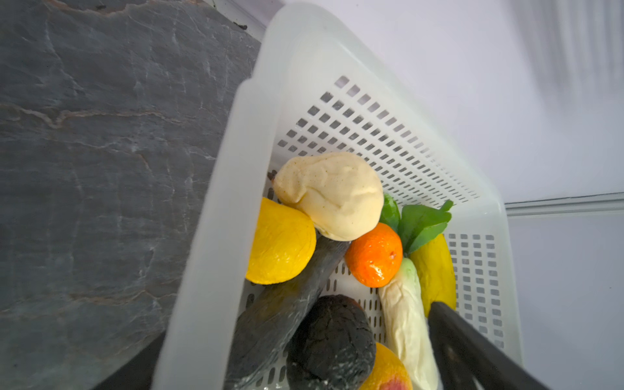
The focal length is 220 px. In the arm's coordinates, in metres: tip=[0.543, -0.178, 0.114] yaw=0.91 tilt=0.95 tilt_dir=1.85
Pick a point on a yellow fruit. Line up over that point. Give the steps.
Yellow fruit: pixel (284, 239)
Going straight down, the gripper lands at: (251, 297)
Offset right in the image ≈ 0.007 m
Offset up in the image ≈ 0.033 m
Image right, in the arm's axes = (cos(yaw), sin(yaw)) = (cos(0.91), sin(0.91)) = (0.614, 0.790)
Image up, in the arm's axes = (-sin(yaw), cos(yaw)) = (-0.790, 0.614)
Move = offset right × image right + offset up × image up = 0.007 × (0.614, 0.790) + 0.033 × (-0.790, 0.614) = (-0.022, 0.026) m
New position = tip + move = (0.543, -0.178) + (-0.022, 0.026) = (0.521, -0.152) m
Length of the move = √((-0.022)² + 0.026²) = 0.034 m
Lined up to begin with (within 0.02 m)? 0.034 ≥ 0.02, so no
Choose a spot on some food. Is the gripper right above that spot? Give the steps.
Food: pixel (330, 184)
Going straight down, the gripper lands at: (251, 297)
Offset right in the image ≈ 0.033 m
Offset up in the image ≈ 0.067 m
Image right, in the arm's axes = (cos(yaw), sin(yaw)) = (cos(0.91), sin(0.91)) = (0.614, 0.790)
Image up, in the arm's axes = (-sin(yaw), cos(yaw)) = (-0.790, 0.614)
Move = offset right × image right + offset up × image up = 0.033 × (0.614, 0.790) + 0.067 × (-0.790, 0.614) = (-0.033, 0.067) m
New position = tip + move = (0.543, -0.178) + (-0.033, 0.067) = (0.510, -0.111) m
Length of the move = √((-0.033)² + 0.067²) = 0.075 m
Lined up (within 0.02 m)? 0.075 ≥ 0.02, so no
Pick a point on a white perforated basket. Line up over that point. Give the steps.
White perforated basket: pixel (321, 99)
Going straight down, the gripper lands at: (251, 297)
Offset right in the image ≈ 0.014 m
Offset up in the image ≈ 0.114 m
Image right, in the arm's axes = (cos(yaw), sin(yaw)) = (cos(0.91), sin(0.91)) = (0.614, 0.790)
Image up, in the arm's axes = (-sin(yaw), cos(yaw)) = (-0.790, 0.614)
Move = offset right × image right + offset up × image up = 0.014 × (0.614, 0.790) + 0.114 × (-0.790, 0.614) = (-0.081, 0.081) m
New position = tip + move = (0.543, -0.178) + (-0.081, 0.081) = (0.462, -0.097) m
Length of the move = √((-0.081)² + 0.081²) = 0.115 m
Lined up to begin with (within 0.02 m)? 0.115 ≥ 0.02, so no
